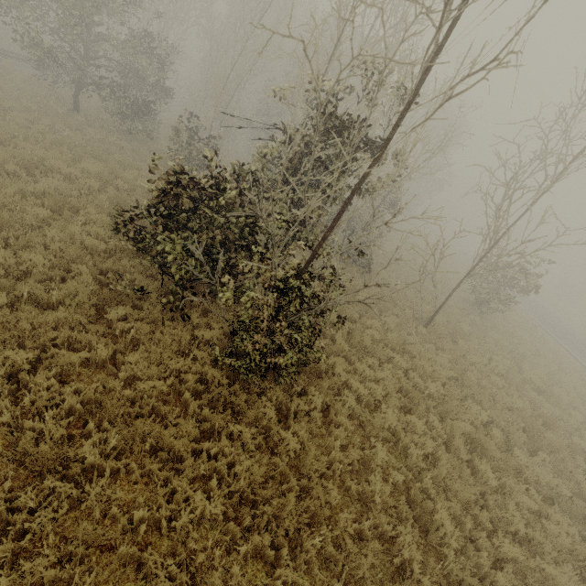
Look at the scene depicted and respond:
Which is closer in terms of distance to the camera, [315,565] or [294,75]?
[315,565]

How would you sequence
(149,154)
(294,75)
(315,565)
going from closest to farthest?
(315,565) < (149,154) < (294,75)

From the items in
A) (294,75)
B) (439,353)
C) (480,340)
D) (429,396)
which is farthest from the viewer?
(294,75)

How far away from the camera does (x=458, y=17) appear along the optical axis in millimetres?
3586

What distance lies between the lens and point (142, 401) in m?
5.20

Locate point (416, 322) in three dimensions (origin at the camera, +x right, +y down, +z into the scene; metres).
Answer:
(5.64, 1.36, 13.43)

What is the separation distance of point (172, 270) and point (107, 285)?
2739 millimetres

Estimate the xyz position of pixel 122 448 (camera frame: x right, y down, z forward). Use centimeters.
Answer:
(-272, 247, 466)

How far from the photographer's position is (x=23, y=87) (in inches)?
703

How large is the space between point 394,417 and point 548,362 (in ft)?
51.9

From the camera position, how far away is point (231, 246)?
26.6 ft

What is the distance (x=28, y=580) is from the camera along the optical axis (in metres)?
3.25

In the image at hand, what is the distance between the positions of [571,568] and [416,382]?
4891 mm

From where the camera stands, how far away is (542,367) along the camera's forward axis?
15.4m

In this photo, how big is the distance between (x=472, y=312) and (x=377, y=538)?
1679 cm

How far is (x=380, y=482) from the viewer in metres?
5.92

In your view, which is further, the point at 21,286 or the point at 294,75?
the point at 294,75

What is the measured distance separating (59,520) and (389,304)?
12.3 meters

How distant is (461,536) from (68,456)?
728 centimetres

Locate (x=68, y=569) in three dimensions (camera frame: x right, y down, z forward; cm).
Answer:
(-252, 309, 328)

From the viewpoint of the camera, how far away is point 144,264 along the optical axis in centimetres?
837

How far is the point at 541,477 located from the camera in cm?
777

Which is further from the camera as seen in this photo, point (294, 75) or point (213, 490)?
point (294, 75)
